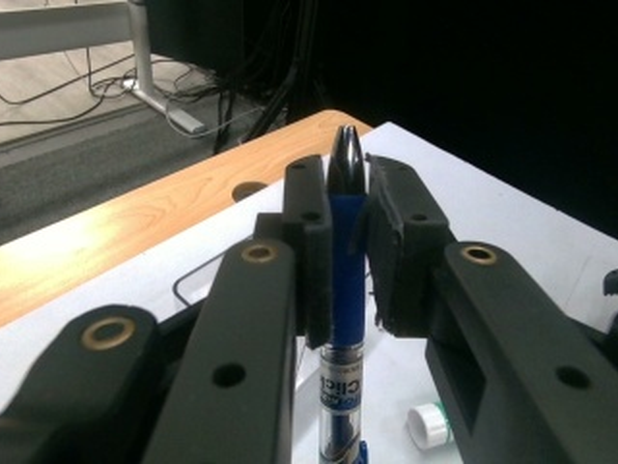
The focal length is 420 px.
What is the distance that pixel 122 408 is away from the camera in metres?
0.053

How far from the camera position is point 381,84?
135.0cm

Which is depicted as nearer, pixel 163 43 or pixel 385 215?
pixel 385 215

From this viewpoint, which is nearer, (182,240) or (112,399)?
(112,399)

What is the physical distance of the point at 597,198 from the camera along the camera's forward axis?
42.77 inches

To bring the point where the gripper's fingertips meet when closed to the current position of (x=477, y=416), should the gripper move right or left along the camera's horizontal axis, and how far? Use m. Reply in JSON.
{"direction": "right", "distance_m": 0.019}

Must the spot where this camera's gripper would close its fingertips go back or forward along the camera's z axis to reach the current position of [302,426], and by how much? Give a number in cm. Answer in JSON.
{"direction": "forward", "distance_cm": 16.0}

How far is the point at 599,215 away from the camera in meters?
1.104

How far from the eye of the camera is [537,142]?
1.115 metres

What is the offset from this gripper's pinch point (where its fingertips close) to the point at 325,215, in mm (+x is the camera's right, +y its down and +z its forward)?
(-3, 1, -23)

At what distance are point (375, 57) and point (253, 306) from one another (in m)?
1.393

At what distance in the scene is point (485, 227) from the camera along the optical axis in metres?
0.454

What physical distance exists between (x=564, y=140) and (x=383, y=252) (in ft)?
3.948

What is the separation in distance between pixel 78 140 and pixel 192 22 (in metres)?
0.641

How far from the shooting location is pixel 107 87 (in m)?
1.784

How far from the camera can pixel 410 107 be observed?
131.6cm

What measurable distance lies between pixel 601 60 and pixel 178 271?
107.9 cm

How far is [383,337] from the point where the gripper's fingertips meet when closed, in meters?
0.242

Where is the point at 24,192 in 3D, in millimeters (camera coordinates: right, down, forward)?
(-857, -119, 1270)

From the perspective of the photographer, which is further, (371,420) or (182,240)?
(182,240)

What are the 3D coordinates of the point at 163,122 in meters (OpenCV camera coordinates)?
(-0.580, -0.436, 1.681)

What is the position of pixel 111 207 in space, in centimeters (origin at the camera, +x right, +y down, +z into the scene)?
(-19.4, -2.4, 41.5)

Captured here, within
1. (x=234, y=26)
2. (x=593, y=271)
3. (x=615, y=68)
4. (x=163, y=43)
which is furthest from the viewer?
(x=163, y=43)

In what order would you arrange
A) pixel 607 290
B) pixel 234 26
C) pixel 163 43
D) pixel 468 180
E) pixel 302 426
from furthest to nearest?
pixel 163 43
pixel 234 26
pixel 468 180
pixel 607 290
pixel 302 426

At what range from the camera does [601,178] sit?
3.472 feet

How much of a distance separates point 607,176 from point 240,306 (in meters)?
1.259

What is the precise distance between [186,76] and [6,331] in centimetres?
191.6
